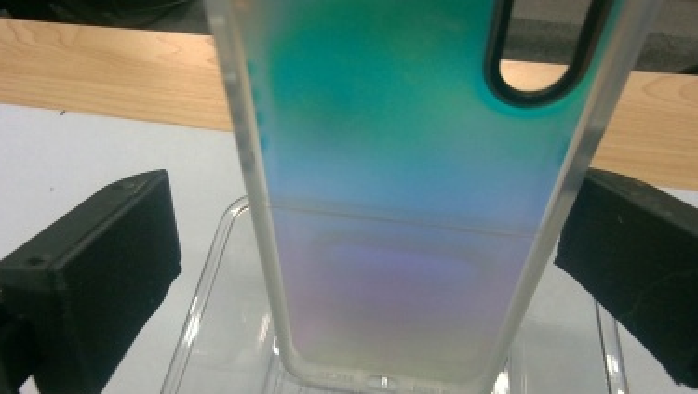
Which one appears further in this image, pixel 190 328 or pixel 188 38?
pixel 188 38

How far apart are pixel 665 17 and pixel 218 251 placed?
1.596 m

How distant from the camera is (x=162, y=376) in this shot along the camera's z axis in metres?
0.160

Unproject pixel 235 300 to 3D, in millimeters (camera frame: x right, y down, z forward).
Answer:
(-49, 45, 174)

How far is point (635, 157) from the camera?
0.232m

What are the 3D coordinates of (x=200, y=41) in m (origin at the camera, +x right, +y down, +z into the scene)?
(-0.110, -0.115, 0.294)

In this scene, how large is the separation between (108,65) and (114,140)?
0.098 meters

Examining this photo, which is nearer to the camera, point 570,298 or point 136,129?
point 570,298

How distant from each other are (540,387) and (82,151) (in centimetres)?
25.2

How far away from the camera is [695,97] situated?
0.252m

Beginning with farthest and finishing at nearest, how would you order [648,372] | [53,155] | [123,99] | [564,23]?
1. [564,23]
2. [123,99]
3. [53,155]
4. [648,372]

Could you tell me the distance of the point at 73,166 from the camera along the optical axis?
0.718ft

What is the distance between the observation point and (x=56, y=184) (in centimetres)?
21.3

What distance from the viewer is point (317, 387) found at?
154mm

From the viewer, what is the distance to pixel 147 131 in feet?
0.750

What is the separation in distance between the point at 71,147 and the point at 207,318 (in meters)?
0.139

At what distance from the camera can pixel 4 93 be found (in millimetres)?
282
